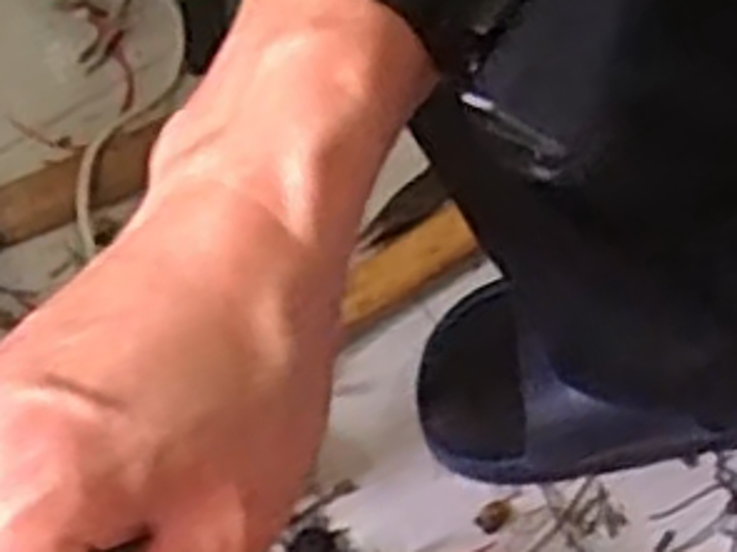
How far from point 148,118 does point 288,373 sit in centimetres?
53.5

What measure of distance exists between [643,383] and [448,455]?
4.93 inches

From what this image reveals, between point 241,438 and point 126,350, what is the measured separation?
0.103 ft

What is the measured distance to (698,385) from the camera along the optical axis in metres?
0.69

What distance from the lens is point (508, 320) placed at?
75.5 centimetres

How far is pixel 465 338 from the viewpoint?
30.56 inches

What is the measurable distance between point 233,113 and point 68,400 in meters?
0.08

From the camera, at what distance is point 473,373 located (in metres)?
0.76

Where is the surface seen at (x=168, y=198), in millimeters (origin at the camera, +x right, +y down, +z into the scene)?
(-47, -19, 346)

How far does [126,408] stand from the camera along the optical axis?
30.8 centimetres

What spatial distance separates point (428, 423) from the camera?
2.554 feet

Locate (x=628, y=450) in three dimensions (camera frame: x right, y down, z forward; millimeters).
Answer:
(137, 92, 750)

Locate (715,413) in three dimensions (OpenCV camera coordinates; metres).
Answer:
(0.176, 0.069, 0.717)

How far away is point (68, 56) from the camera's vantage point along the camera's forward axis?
871mm

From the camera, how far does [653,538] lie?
2.535ft

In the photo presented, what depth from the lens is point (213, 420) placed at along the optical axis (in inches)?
12.36
